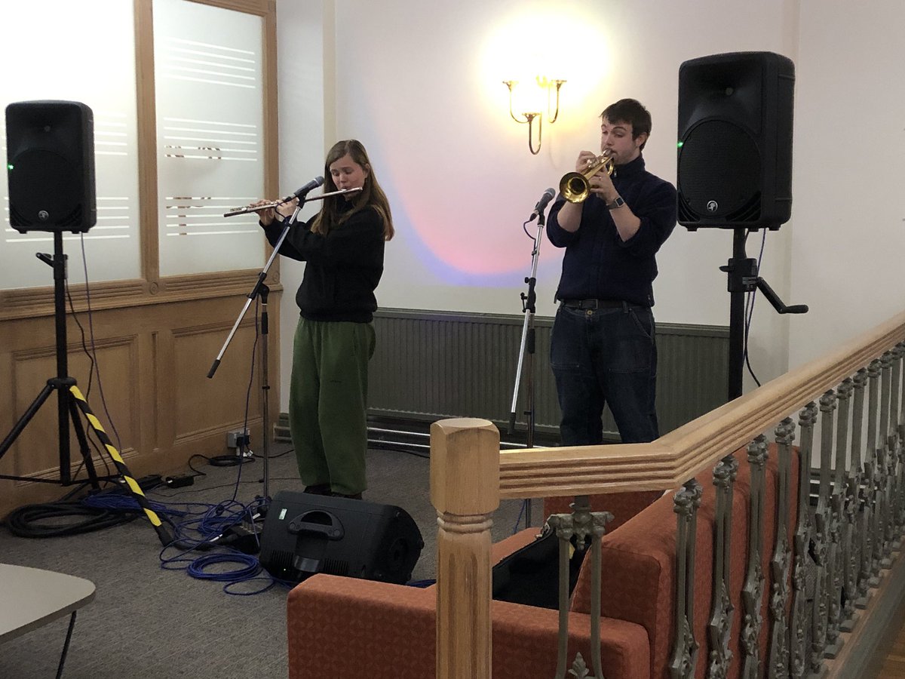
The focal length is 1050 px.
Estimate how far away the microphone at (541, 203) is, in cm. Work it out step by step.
Edge pixels: (549, 187), (532, 221)
True size across the view ≈ 13.6 cm
Size in the image = √((549 - 532)² + (221 - 187)²) = 38 px
Distance from the camera = focal length · true size / size in the image = 1050 · 13.6 / 38 = 375.8 cm
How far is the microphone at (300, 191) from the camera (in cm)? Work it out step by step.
Edge pixels: (282, 203), (322, 176)
True size across the view ≈ 17.6 cm
Size in the image = √((322 - 282)² + (203 - 176)²) = 48 px
Distance from the camera = focal length · true size / size in the image = 1050 · 17.6 / 48 = 385.0 cm
